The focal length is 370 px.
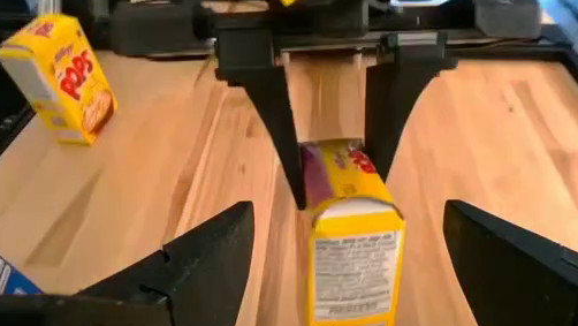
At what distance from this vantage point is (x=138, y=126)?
472 millimetres

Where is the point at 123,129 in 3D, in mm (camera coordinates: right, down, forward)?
(-200, -41, 470)

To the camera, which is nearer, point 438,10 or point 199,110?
point 438,10

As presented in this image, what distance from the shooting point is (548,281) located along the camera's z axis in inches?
2.40

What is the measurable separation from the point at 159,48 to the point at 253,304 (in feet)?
0.767

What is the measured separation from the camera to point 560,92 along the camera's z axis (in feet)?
1.583

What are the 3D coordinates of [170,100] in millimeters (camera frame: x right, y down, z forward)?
(-155, -83, 505)

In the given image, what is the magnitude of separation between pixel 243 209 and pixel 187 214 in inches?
11.62

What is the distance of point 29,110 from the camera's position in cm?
50.3

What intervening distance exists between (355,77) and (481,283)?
0.468 m

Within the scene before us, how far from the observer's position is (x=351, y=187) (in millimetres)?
154

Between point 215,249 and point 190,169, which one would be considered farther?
point 190,169

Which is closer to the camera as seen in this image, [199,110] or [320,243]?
[320,243]

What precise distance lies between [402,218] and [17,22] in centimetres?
73.0

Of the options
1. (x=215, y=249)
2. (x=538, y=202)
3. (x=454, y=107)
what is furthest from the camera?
(x=454, y=107)

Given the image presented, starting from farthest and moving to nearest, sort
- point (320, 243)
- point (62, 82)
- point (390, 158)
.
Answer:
point (62, 82)
point (390, 158)
point (320, 243)

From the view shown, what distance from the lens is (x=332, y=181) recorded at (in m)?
0.159

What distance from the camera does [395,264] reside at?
6.25 inches

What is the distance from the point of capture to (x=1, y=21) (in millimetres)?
627

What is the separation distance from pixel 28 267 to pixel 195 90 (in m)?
0.274

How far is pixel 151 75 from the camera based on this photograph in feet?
1.792

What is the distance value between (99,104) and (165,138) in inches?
3.52

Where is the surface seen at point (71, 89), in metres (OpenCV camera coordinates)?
(-0.232, -0.079, 0.415)
